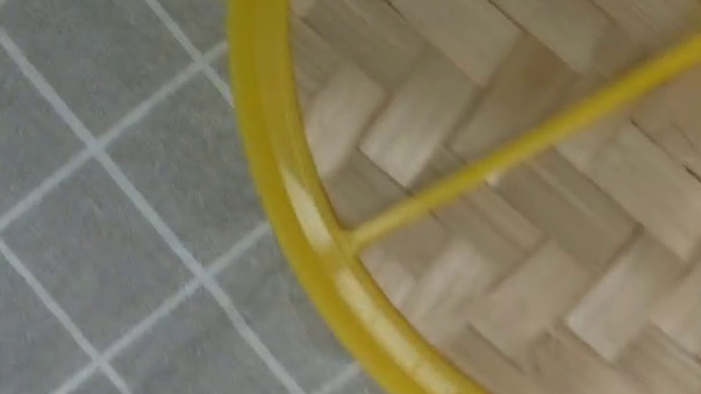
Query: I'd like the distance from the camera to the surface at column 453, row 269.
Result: about 9.7 inches
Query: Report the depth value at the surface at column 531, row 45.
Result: about 9.4 inches
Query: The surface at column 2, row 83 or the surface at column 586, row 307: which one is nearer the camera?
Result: the surface at column 586, row 307
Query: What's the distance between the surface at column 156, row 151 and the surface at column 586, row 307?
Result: about 5.6 inches
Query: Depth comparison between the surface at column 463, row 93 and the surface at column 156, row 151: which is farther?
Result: the surface at column 156, row 151
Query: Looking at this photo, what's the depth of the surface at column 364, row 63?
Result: about 9.5 inches
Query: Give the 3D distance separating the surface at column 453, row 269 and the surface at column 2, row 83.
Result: about 6.1 inches
